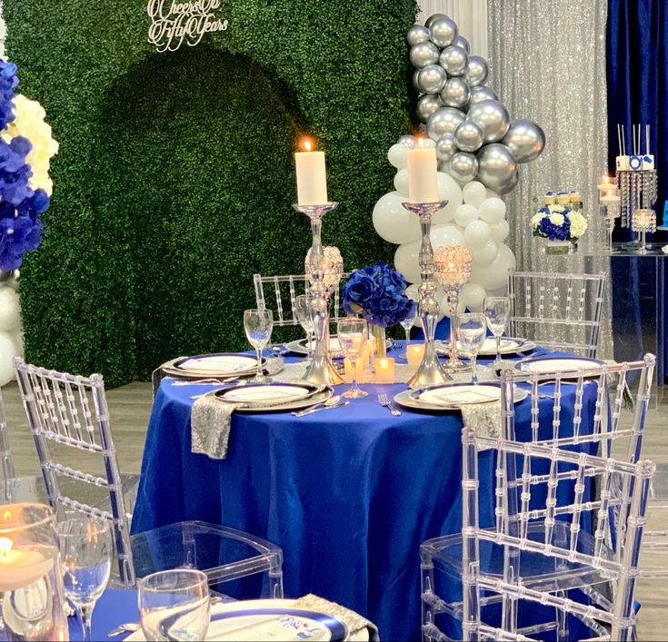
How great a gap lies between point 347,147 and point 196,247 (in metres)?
1.36

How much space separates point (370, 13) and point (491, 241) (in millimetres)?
1602

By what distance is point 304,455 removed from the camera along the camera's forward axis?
2.71 meters

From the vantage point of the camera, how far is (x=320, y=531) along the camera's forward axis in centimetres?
275

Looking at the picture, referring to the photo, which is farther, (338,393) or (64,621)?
(338,393)

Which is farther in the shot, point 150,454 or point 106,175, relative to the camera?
point 106,175

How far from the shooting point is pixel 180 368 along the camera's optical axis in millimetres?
3355

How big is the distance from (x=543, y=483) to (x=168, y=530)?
3.53 feet

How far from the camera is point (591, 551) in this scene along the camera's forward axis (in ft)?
8.66

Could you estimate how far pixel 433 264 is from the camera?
3.03m

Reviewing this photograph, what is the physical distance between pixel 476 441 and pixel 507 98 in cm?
514

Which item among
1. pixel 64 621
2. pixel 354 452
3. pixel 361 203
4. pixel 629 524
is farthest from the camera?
pixel 361 203

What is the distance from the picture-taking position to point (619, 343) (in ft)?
20.1

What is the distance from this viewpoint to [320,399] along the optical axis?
287cm

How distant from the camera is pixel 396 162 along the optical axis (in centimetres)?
615

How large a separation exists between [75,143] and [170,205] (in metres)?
0.78

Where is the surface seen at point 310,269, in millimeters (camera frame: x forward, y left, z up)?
(3121, 71, 156)

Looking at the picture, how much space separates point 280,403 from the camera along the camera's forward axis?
9.21 ft

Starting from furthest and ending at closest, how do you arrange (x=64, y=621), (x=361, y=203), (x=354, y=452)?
1. (x=361, y=203)
2. (x=354, y=452)
3. (x=64, y=621)

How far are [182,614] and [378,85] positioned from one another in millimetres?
5449

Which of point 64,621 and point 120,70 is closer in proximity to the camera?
point 64,621

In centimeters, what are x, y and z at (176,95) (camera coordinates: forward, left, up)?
(707, 107, 154)

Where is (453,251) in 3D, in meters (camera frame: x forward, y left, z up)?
(3.05, -0.35, 0.21)
